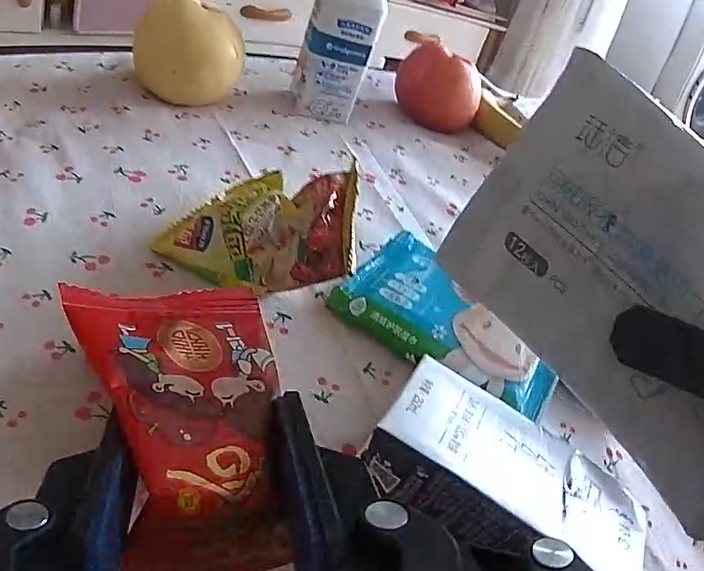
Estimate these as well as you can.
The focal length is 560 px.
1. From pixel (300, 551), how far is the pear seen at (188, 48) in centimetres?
33.2 cm
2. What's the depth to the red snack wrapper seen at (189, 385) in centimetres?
Its depth is about 10.8 cm.
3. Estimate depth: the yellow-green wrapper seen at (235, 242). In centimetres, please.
Around 24.7 cm.
